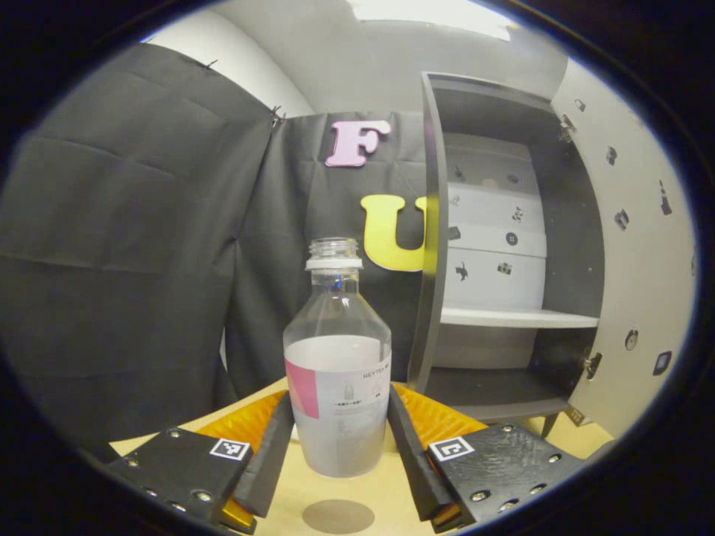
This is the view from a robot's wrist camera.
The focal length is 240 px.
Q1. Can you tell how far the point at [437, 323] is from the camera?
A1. About 33.6 centimeters.

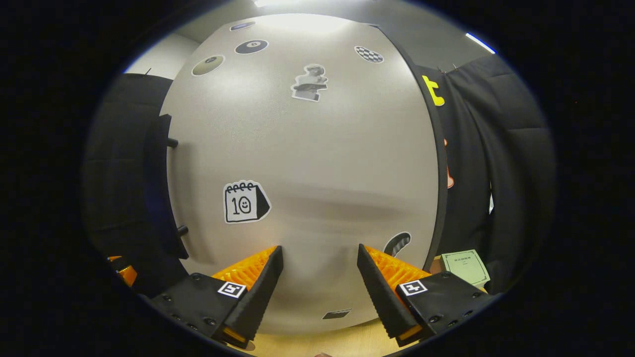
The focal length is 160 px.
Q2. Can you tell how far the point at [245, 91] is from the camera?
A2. About 14.2 centimeters.

